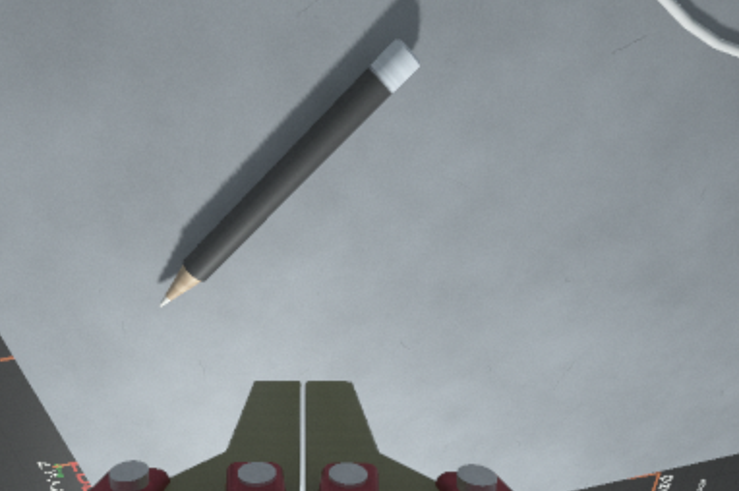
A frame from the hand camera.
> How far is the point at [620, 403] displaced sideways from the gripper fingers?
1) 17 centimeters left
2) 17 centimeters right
2) 17 centimeters right
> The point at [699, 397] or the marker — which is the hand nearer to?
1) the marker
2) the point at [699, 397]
1) the marker
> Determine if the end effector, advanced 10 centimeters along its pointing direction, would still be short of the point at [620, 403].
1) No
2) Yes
2) Yes
